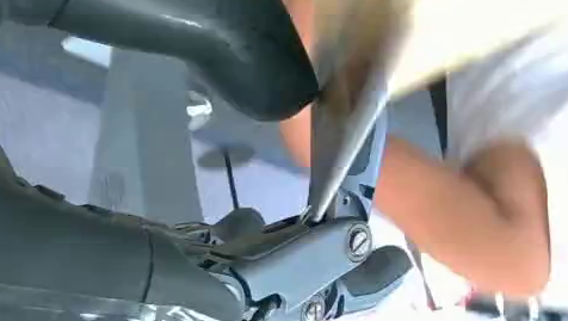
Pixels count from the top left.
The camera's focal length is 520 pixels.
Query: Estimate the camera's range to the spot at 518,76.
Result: Approximately 66.1 centimeters
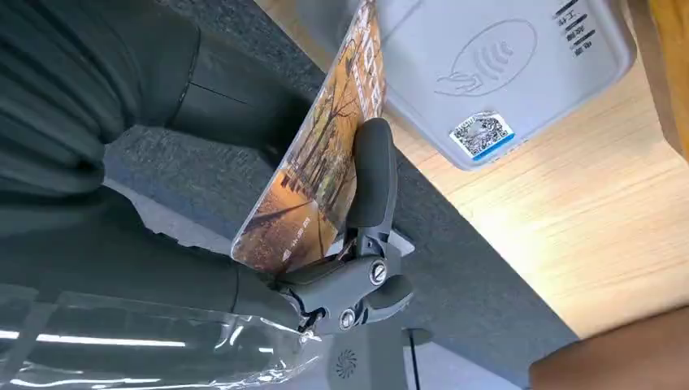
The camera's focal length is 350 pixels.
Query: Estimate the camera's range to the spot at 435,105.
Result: Approximately 15.2 centimeters
